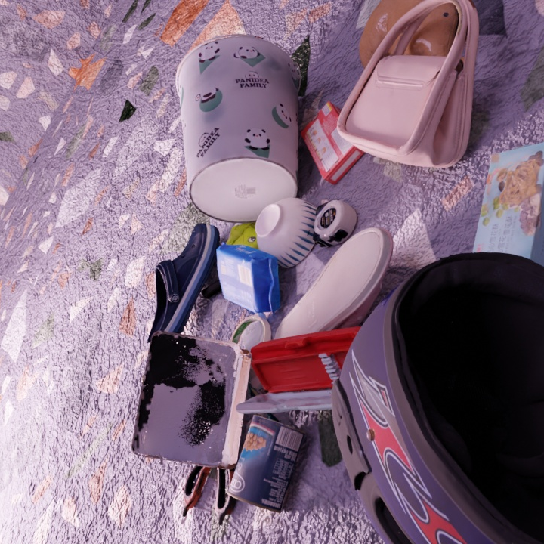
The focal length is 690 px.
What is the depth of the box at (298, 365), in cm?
89.7
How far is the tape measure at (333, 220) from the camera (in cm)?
104.5
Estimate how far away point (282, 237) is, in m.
1.09
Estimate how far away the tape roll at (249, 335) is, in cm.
106.6
